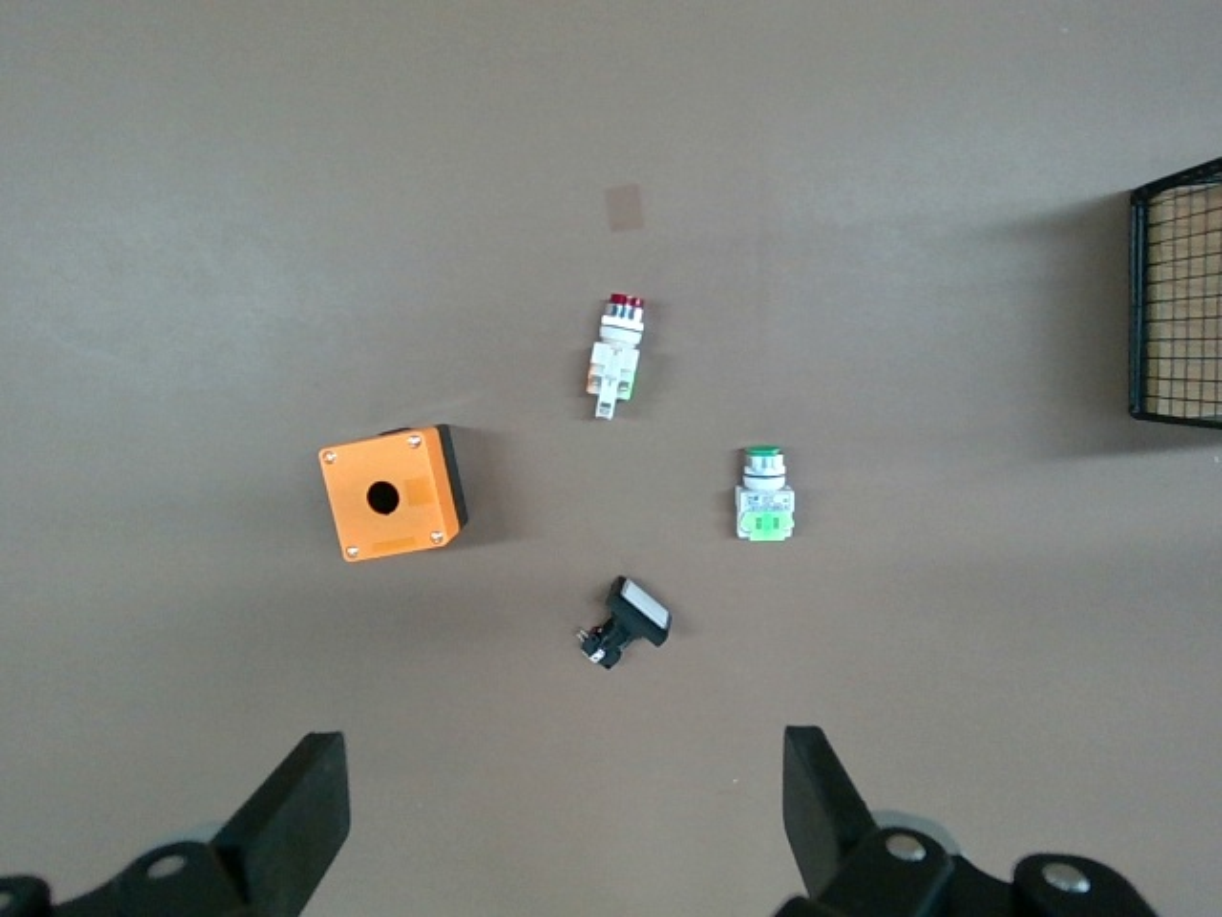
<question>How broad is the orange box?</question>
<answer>3.4 inches</answer>
